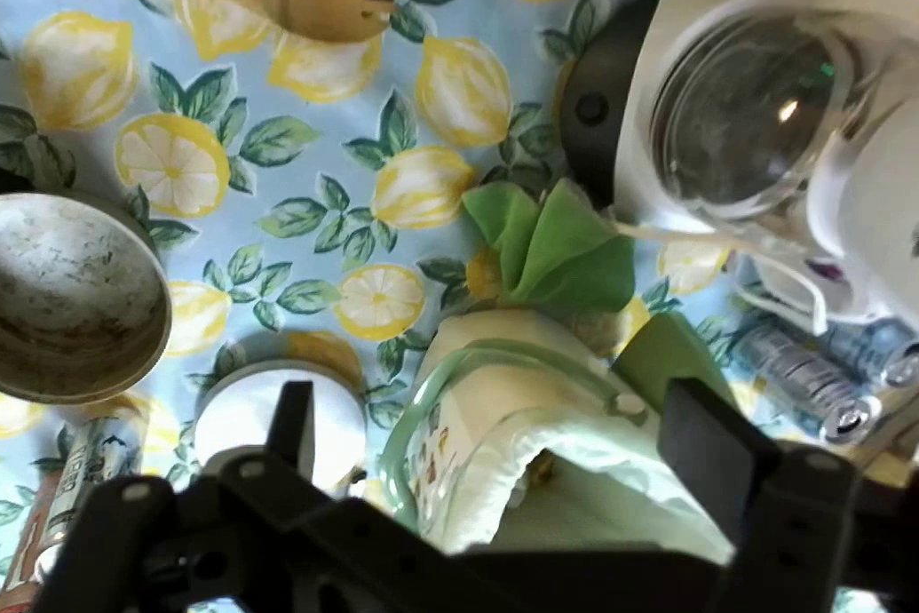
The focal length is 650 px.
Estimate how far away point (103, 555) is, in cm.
9.1
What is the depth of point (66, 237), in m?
0.48
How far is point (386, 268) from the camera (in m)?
0.54
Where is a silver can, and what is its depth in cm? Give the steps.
Location: (816, 389)
Opposite edges: (785, 405), (825, 357)
Size in the image = √((825 - 785)² + (405 - 357)²) = 62 px
Actual size ≈ 5.3 cm
Distance = focal length · actual size / size in the image = 650 · 5.3 / 62 = 55.6 cm
